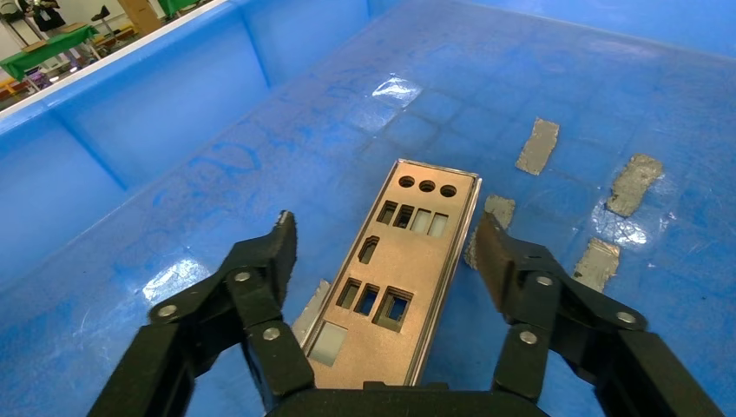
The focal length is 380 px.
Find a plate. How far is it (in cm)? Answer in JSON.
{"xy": [395, 278], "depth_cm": 17.8}
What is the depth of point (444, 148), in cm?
25.1
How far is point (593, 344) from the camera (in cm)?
10.5
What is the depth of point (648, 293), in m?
0.175
